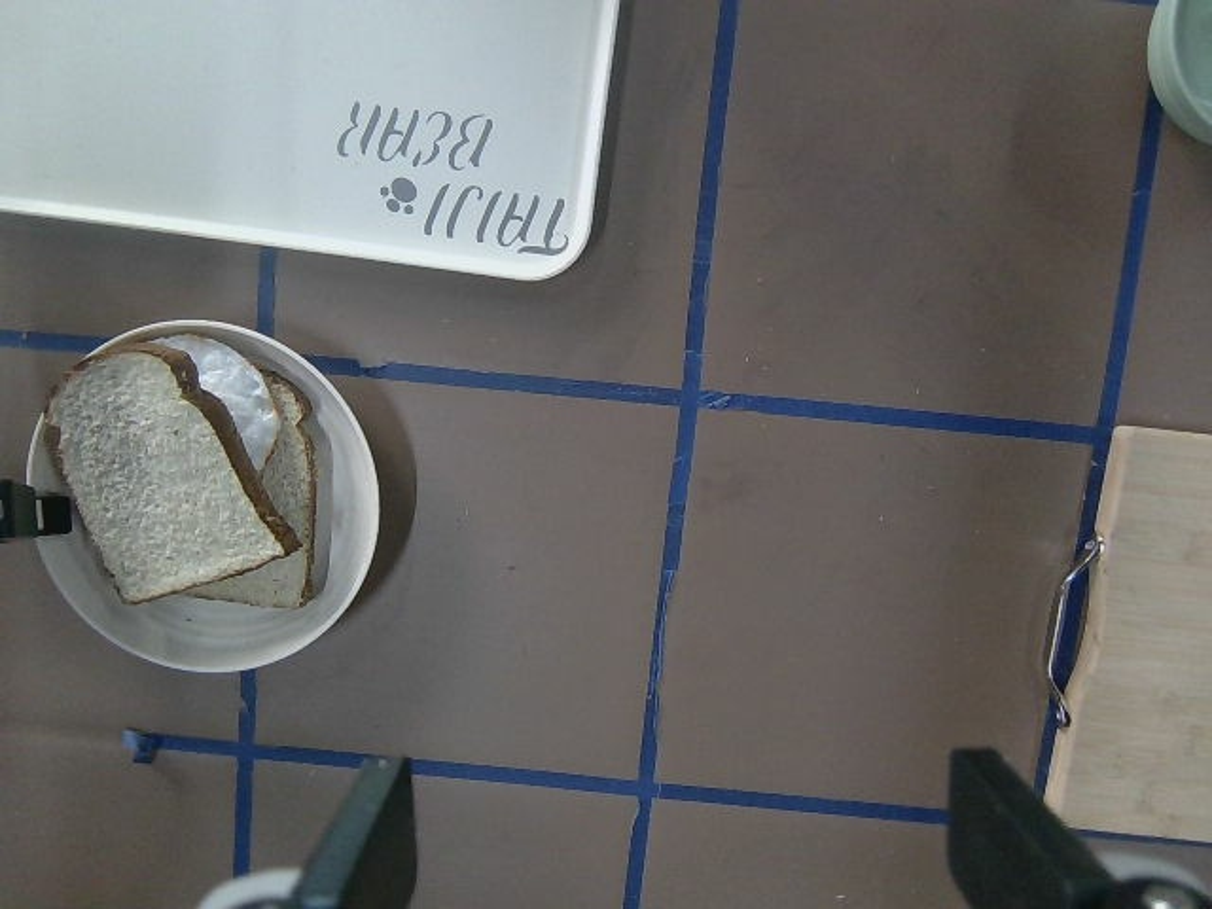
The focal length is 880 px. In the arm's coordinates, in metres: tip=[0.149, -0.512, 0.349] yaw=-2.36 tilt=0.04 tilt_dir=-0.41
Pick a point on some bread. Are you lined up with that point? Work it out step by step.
Bread: pixel (178, 516)
Going straight down, the gripper lands at: (643, 511)
Offset right in the picture ≈ -0.252 m
Offset up in the picture ≈ 0.008 m
Picture right, in the arm's axes = (cos(yaw), sin(yaw)) = (cos(-2.36), sin(-2.36)) = (-0.710, -0.704)
Picture up, in the arm's axes = (-sin(yaw), cos(yaw)) = (0.704, -0.710)
Move = offset right × picture right + offset up × picture up = -0.252 × (-0.710, -0.704) + 0.008 × (0.704, -0.710) = (0.185, 0.172) m
Target = tip + move = (0.149, -0.512) + (0.185, 0.172) = (0.334, -0.340) m
Length of the move = √(0.185² + 0.172²) = 0.253 m
Lined up (within 0.02 m)? 0.253 ≥ 0.02, so no
